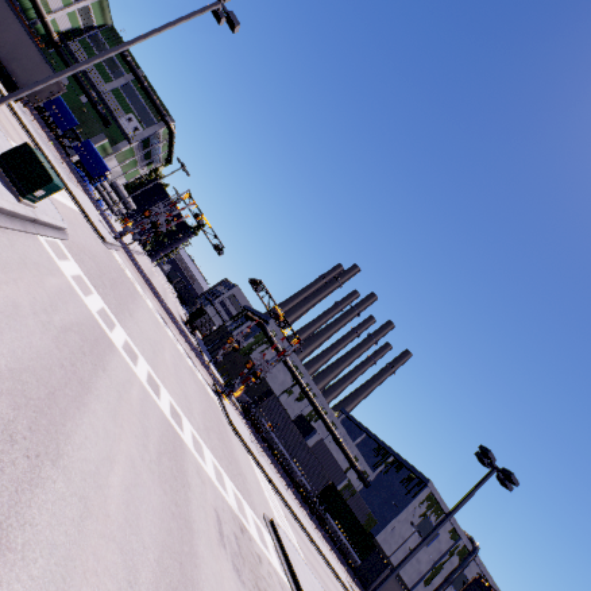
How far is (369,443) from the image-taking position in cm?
8158

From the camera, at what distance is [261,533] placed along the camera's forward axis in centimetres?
1757

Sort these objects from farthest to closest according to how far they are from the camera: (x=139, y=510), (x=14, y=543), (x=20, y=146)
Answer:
1. (x=20, y=146)
2. (x=139, y=510)
3. (x=14, y=543)

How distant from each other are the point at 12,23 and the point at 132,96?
33108 mm

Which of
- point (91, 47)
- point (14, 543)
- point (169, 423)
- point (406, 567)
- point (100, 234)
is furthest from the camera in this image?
point (406, 567)

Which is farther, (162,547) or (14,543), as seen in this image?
(162,547)

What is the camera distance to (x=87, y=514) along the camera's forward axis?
619 centimetres

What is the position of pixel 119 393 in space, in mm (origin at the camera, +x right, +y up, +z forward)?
(-4321, -2312, 11078)

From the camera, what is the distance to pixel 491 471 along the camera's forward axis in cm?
2191

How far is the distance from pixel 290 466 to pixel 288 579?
34.8m

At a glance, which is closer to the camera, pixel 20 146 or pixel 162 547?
pixel 162 547

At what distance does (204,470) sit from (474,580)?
27.0 ft

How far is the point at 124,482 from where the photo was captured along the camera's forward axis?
8.06 metres

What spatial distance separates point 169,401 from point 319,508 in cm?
4103

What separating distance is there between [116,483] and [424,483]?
217ft

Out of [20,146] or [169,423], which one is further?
[169,423]

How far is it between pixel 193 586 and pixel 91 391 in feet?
13.2

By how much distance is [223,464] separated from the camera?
62.9 feet

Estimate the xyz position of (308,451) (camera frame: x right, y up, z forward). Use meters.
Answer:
(1.46, -17.06, 51.13)

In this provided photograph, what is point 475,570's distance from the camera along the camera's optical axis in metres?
69.1

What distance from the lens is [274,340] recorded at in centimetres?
6582

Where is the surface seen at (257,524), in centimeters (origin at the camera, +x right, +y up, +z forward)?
(-148, -866, 1800)

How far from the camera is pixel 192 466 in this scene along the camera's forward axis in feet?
44.9
